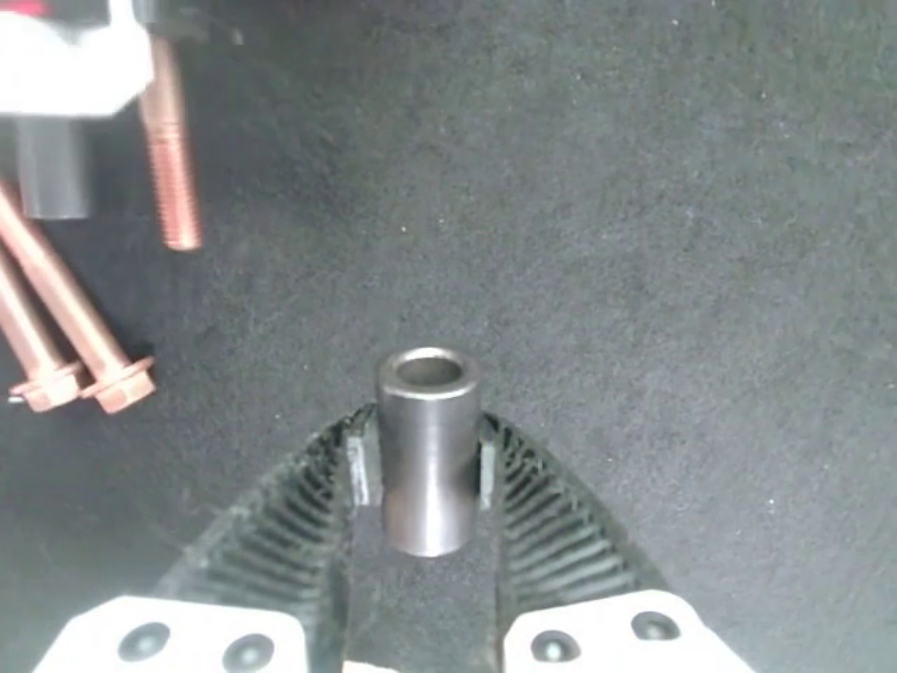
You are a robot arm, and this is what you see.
the sleeve range from camera:
11.2 centimeters
the sleeve maximum length:
4.1 centimeters
width across the sleeve:
1.8 centimeters
